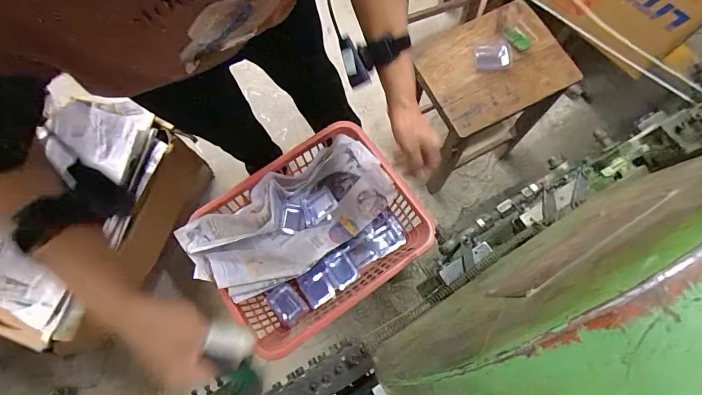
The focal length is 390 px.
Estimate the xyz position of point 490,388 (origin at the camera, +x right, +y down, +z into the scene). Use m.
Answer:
(0.071, 0.097, 0.197)

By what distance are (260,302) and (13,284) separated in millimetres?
806

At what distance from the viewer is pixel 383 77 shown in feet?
1.793

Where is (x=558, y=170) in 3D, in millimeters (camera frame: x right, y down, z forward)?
(375, -48, 696)

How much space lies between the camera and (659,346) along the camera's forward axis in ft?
0.551

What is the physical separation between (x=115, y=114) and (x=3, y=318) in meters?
0.620

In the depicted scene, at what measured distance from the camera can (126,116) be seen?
43.45 inches

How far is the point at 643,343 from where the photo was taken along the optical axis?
16.9 cm

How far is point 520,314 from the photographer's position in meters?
0.226

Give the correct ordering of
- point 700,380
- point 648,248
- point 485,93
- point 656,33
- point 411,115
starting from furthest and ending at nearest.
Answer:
point 656,33, point 485,93, point 411,115, point 648,248, point 700,380

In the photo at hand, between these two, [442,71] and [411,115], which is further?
[442,71]

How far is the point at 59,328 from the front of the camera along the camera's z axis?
888 millimetres

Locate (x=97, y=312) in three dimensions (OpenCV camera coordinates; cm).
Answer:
(-66.1, 30.0, 100.7)

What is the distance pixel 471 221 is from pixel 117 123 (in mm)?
1123

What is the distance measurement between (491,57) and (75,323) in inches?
45.63

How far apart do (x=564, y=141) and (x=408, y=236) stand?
31.03 inches

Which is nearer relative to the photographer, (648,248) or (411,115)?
(648,248)

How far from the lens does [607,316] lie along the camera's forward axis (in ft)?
0.572

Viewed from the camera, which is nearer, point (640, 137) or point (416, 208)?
point (640, 137)

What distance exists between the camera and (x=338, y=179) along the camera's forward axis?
1004 millimetres

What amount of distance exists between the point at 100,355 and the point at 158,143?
2.502ft

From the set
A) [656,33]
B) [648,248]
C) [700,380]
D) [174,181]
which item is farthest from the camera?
[174,181]

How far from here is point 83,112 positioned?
1.112 m
